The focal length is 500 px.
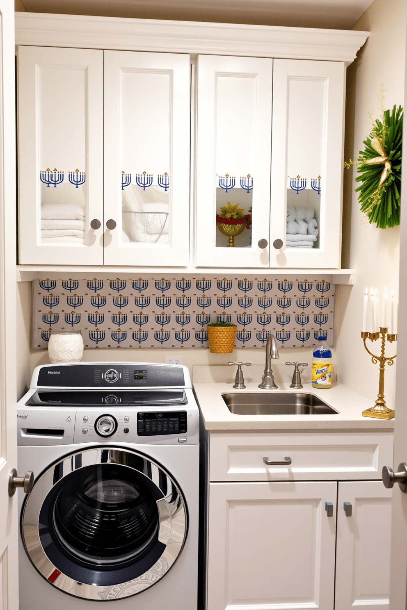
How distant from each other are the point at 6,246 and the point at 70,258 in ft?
3.48

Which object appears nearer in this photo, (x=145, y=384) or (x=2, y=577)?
(x=2, y=577)

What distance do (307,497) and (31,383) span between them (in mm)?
1201

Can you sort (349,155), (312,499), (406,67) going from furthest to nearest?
(349,155), (312,499), (406,67)

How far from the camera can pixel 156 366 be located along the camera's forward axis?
7.09ft

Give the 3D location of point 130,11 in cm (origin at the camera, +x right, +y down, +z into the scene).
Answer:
(-33, -131, 223)

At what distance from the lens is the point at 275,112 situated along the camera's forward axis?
212 centimetres

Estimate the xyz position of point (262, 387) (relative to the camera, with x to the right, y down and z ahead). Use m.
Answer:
(0.28, 0.38, 2.33)

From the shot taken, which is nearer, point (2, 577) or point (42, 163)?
point (2, 577)

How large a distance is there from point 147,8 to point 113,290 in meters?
1.28

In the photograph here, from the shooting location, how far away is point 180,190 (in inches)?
83.4

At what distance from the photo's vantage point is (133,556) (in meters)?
1.88

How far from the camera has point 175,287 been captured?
8.10 ft

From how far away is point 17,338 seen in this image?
212 cm

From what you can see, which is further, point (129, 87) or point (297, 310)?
point (297, 310)

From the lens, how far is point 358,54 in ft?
7.41

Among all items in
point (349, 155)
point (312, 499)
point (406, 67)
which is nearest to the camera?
point (406, 67)

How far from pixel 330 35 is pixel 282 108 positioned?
0.36 meters

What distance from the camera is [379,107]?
2.06m

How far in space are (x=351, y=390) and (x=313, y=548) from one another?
722 mm

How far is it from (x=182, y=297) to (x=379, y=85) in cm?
127

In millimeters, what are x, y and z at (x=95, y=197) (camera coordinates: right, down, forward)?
(-450, -448, 2078)

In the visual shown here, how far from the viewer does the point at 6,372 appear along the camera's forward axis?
1.04m
